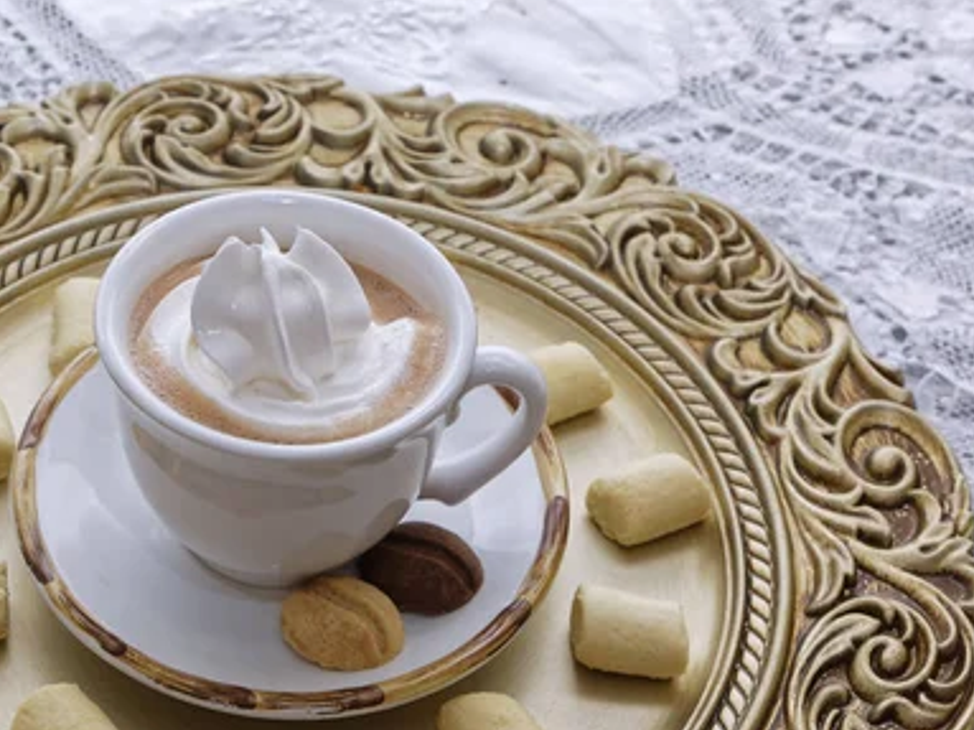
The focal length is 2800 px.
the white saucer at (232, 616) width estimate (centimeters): 12.3
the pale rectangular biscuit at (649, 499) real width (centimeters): 1.9
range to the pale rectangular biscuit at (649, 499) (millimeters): 690
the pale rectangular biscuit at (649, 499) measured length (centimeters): 3.0
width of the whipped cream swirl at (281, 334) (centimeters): 5.9
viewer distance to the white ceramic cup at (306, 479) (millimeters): 624
